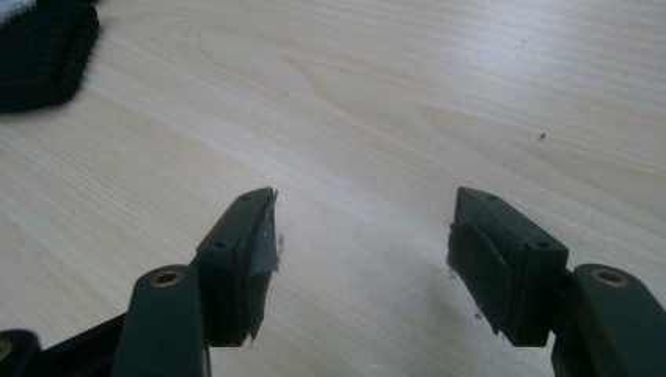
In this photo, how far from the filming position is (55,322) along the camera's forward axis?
14.7 centimetres

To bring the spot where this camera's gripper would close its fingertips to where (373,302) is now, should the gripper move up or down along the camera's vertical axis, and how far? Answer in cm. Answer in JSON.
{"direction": "down", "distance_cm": 3.8}

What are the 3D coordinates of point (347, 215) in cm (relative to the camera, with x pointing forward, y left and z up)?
(15.1, -0.7, -1.2)

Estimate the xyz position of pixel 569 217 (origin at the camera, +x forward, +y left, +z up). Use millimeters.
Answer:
(136, -95, -12)

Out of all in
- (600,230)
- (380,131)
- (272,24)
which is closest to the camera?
(600,230)

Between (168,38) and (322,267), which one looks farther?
(168,38)

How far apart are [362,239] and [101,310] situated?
4.61 inches

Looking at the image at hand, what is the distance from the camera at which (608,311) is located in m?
0.06

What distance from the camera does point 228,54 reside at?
0.21m

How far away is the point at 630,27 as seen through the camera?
17.5 cm

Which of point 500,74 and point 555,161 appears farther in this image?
point 500,74

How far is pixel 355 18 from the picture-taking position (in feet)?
0.69

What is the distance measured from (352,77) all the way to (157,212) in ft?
0.40

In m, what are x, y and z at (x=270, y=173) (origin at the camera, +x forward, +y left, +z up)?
(0.167, 0.030, 0.007)

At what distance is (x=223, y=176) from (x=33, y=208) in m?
0.10

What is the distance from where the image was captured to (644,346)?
5.1 cm

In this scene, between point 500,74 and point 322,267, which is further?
point 500,74

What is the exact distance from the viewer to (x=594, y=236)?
13.1cm

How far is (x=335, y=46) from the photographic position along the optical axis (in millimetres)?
202

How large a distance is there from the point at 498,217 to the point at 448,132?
90mm

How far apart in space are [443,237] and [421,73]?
3.64 inches

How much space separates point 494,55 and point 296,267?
0.15 meters

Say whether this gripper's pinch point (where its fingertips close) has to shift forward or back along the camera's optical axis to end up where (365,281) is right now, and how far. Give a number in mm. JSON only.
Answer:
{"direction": "forward", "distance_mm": 24}

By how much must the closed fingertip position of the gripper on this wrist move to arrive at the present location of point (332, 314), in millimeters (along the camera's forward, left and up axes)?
(20, 9, -43)

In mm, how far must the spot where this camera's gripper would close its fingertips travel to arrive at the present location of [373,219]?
38

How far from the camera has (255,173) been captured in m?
0.17

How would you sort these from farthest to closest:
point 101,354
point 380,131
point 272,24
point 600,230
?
point 272,24 → point 380,131 → point 600,230 → point 101,354
